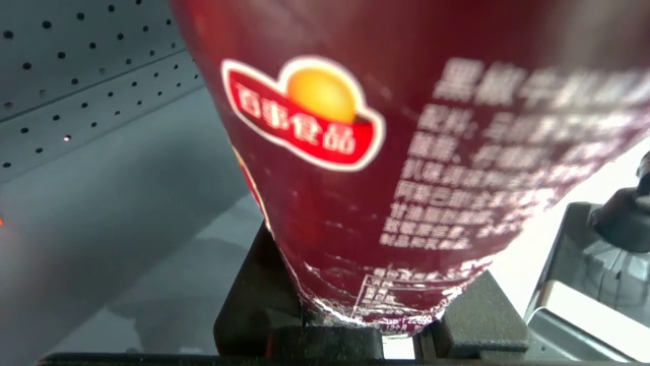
[INFO] measured distance the spot at pixel [239, 239] to the spot at pixel [168, 95] (m): 0.19
[INFO] distance the spot at pixel [154, 206] to the spot at pixel [157, 135] (m): 0.09
[INFO] spatial distance the spot at pixel [140, 103] to the spot at pixel [209, 167] (m): 0.10
[INFO] farther from lens, the spot at pixel [140, 103] or the spot at pixel [239, 239]: spot at pixel [140, 103]
[INFO] the spot at pixel [154, 206] depth estimate (m): 0.29
[INFO] the spot at pixel [171, 56] camera range (m): 0.34
